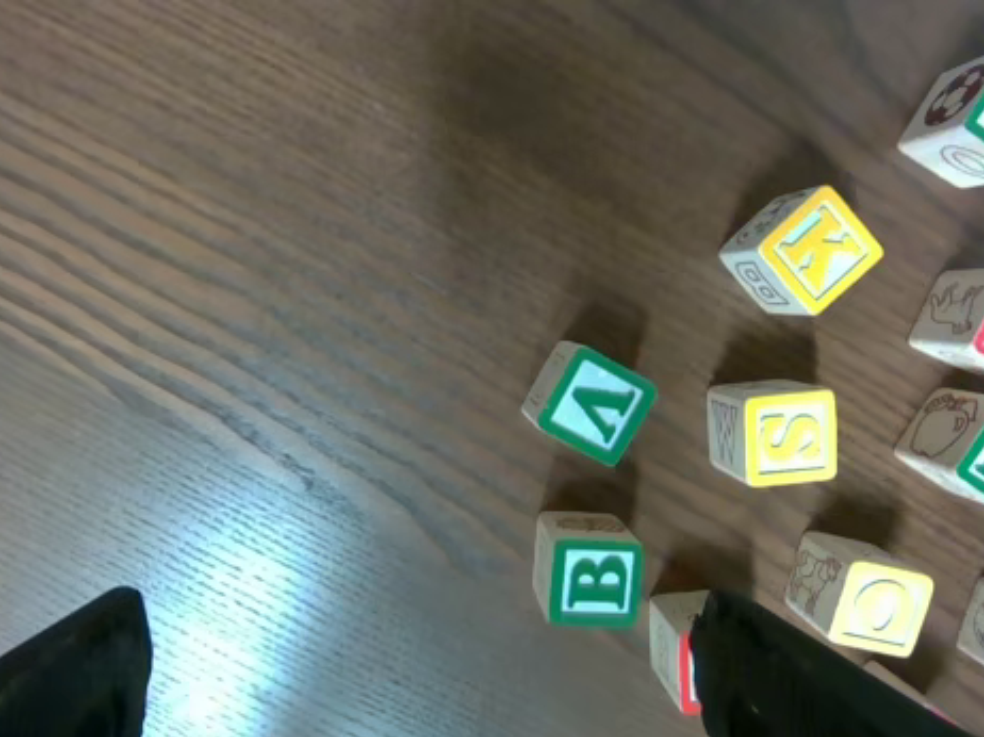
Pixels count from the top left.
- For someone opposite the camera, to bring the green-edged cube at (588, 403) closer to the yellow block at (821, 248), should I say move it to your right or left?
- left
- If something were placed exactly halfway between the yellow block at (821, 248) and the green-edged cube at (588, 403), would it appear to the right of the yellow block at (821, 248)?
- no
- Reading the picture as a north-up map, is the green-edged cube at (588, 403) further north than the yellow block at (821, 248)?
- no
